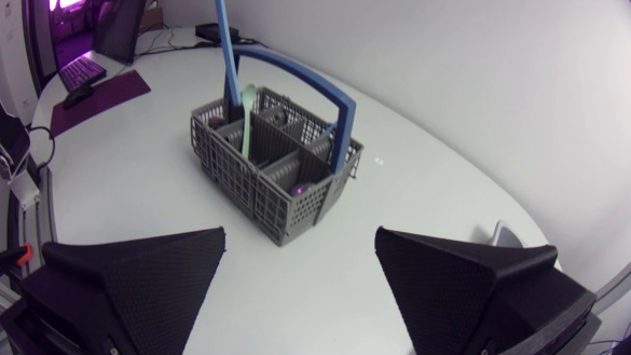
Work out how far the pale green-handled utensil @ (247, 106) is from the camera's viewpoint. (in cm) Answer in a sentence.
Along the camera's viewing axis, the pale green-handled utensil @ (247, 106) is 34.0 cm out.

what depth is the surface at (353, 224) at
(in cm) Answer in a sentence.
In this image, the depth of the surface at (353, 224) is roughly 38.8 cm.

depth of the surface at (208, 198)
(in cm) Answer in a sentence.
The distance between the lens and the surface at (208, 198) is 36.5 cm.

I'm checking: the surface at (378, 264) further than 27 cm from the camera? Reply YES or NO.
YES.

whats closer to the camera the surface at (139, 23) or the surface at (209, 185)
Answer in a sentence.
Of the surface at (139, 23) and the surface at (209, 185), the shallower in depth is the surface at (209, 185).

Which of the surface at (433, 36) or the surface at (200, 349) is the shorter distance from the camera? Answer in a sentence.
Between the surface at (433, 36) and the surface at (200, 349), the one closer to the camera is the surface at (200, 349).

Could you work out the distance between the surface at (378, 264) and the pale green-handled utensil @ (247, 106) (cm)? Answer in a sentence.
The surface at (378, 264) and the pale green-handled utensil @ (247, 106) sit about 30.5 cm from each other.

